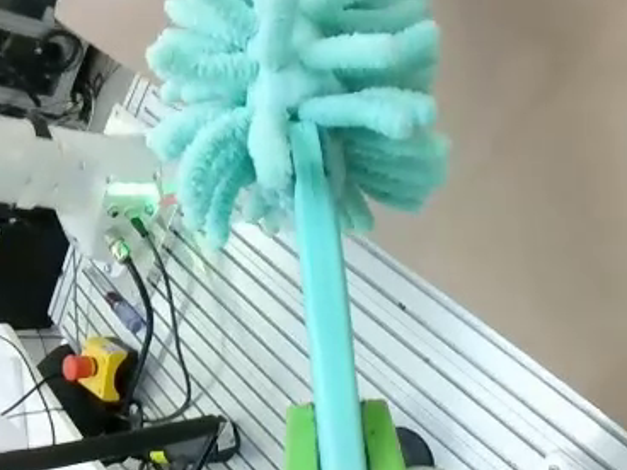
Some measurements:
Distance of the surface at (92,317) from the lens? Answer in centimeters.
95.9 centimeters

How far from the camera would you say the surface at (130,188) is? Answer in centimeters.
84.0 centimeters

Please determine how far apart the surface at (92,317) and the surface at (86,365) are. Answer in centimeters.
11.5 centimeters

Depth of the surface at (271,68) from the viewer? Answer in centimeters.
15.2 centimeters

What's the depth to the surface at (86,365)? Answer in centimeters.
86.3 centimeters

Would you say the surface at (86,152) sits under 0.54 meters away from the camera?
no

